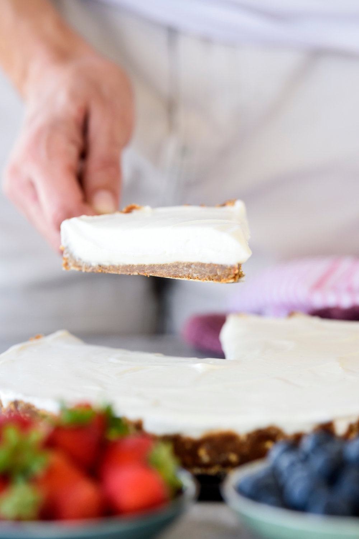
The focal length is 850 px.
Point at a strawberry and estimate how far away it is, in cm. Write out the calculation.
Pixel: (68, 490)
Opposite edges: (48, 466), (90, 517)
Span in pixels = √((90 - 48)² + (517 - 466)²) = 66 px
Real span ≈ 2.7 cm
Depth = focal length · real span / span in pixels = 850 · 2.7 / 66 = 34.8 cm
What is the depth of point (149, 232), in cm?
54.0
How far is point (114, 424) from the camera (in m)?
0.376
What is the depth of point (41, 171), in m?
0.638
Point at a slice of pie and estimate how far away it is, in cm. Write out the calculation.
Pixel: (161, 242)
Opposite edges: (62, 243), (246, 240)
Span in pixels = √((246 - 62)² + (243 - 240)²) = 184 px
Real span ≈ 11.9 cm
Depth = focal length · real span / span in pixels = 850 · 11.9 / 184 = 55.0 cm
